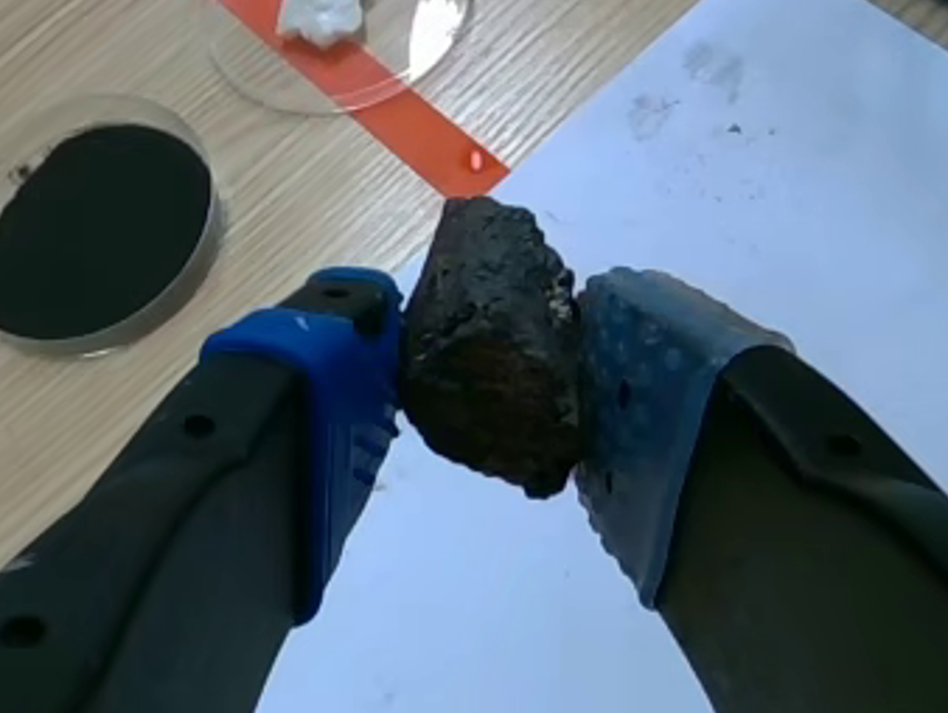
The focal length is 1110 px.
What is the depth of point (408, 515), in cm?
29.3
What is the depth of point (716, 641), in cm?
11.4
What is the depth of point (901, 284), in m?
0.294
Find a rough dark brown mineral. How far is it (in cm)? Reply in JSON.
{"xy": [495, 315], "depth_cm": 13.6}
